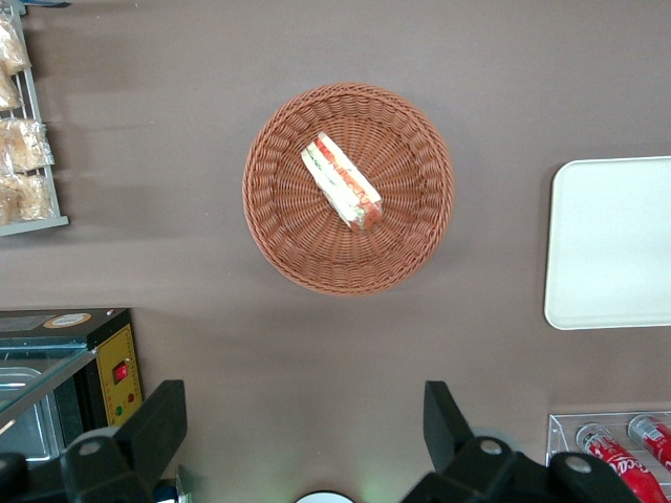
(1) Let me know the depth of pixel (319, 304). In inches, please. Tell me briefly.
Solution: Somewhere near 25.8 inches.
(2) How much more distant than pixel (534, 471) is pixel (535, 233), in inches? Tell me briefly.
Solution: Looks like 20.5 inches.
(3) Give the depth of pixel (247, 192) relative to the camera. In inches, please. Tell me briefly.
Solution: About 22.3 inches from the camera.
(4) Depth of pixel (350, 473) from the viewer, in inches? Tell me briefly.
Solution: Maybe 28.4 inches.
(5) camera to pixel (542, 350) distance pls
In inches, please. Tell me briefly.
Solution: Looks like 26.1 inches.
